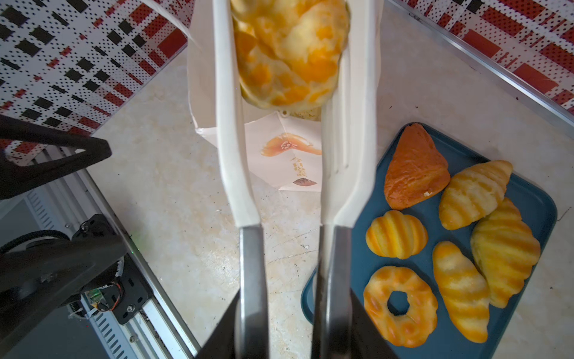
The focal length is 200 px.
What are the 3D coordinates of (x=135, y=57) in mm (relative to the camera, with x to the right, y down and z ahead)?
(-366, -258, 472)

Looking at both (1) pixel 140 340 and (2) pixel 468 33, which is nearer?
(1) pixel 140 340

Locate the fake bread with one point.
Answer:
(286,53)

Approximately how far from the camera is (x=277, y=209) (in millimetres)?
380

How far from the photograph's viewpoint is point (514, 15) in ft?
1.151

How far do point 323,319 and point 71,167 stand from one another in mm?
223

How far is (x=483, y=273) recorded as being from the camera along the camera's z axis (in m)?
0.304

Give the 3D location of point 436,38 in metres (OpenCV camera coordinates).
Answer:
(0.304, -0.268, 0.419)

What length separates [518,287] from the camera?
0.933 feet

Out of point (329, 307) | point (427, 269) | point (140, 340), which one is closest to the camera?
point (329, 307)

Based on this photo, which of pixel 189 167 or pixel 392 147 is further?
pixel 189 167

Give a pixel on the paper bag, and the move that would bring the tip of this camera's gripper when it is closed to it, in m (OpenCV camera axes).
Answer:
[289,162], offset (-0.001, -0.063, 0.123)

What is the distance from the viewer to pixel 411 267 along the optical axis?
33.1 cm

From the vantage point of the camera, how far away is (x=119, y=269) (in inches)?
14.64

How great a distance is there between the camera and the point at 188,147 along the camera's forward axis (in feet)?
1.394

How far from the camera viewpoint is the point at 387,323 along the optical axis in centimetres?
29.8

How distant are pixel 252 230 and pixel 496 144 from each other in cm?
48.8

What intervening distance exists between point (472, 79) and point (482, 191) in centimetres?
22.3

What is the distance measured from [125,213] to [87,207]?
90mm
